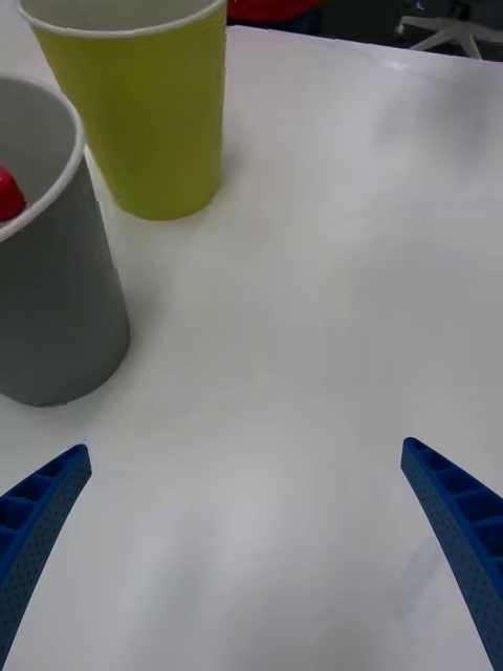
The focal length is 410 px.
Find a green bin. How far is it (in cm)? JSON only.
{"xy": [147, 116], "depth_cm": 41.5}
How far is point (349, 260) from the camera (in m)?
0.490
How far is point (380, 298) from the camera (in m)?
0.462
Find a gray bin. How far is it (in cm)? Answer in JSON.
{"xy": [53, 284], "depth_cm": 27.9}
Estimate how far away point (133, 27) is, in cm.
48.3
